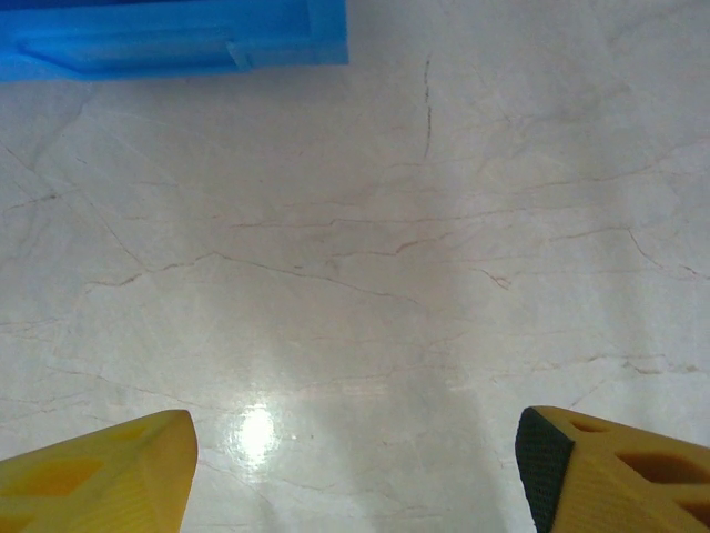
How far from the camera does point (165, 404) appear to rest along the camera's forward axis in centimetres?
23.1

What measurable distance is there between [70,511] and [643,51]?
0.836 feet

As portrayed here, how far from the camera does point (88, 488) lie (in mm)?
61

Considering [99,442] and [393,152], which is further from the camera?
[393,152]

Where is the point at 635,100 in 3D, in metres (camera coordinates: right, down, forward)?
(0.132, -0.077, 0.199)

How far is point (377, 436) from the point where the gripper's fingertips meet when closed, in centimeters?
15.0

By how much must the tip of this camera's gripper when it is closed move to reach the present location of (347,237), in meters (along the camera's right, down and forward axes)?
(-0.002, -0.050, 0.120)

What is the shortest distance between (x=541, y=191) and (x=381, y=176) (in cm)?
7.7

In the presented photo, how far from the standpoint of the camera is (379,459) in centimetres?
23.4

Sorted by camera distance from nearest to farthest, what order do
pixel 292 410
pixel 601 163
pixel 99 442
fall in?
1. pixel 99 442
2. pixel 601 163
3. pixel 292 410

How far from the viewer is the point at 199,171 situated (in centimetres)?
20.8

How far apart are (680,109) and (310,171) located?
6.86 inches

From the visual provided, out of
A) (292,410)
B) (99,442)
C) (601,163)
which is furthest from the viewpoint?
(292,410)

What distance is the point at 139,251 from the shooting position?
216 mm

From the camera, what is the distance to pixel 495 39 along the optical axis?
19.6cm

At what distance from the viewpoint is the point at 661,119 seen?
201mm

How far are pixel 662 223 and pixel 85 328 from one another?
29.3cm

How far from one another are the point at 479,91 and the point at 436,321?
111 mm

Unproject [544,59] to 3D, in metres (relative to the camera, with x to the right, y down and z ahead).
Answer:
(0.088, -0.095, 0.197)

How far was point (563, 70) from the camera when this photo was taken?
0.198 metres

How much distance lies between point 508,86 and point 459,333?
120 millimetres

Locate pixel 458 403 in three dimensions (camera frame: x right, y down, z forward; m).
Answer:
(0.057, 0.071, 0.228)

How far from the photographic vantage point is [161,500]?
78 mm

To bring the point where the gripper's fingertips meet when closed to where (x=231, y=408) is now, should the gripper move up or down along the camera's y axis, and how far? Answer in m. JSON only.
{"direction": "down", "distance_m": 0.039}

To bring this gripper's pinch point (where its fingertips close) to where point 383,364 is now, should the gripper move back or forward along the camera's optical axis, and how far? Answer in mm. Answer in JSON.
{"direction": "forward", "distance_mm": 132}

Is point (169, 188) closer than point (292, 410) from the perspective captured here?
Yes
